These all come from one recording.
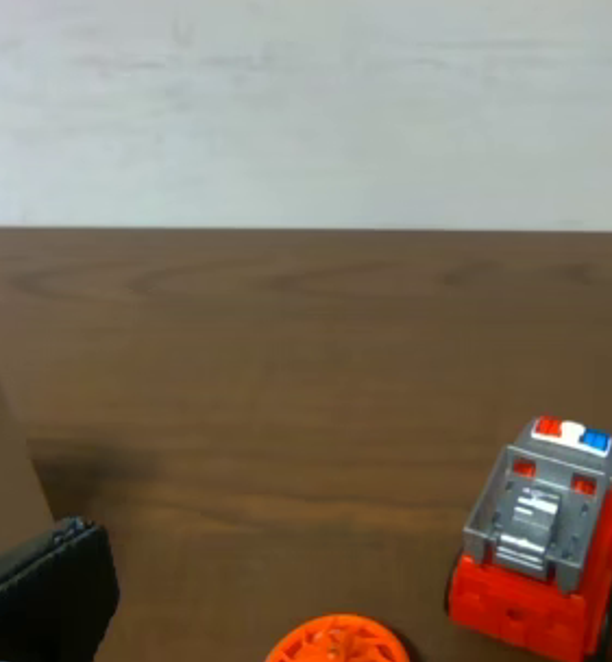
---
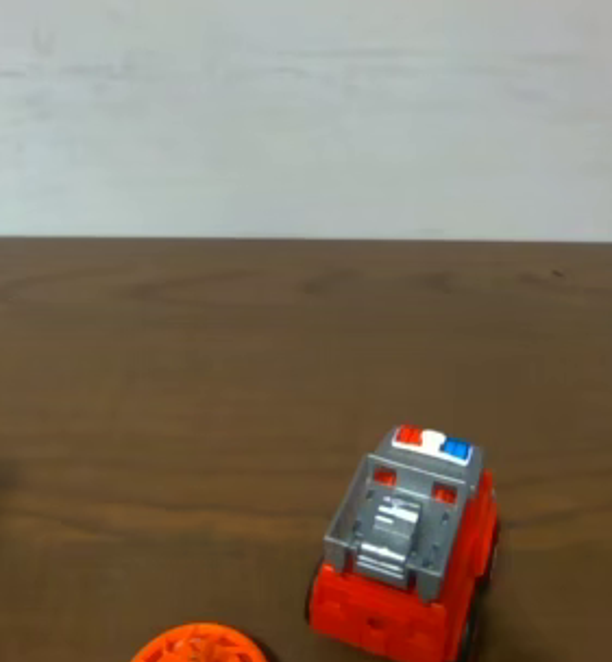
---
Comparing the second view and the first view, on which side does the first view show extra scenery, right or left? left
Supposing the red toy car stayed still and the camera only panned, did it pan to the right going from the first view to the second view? yes
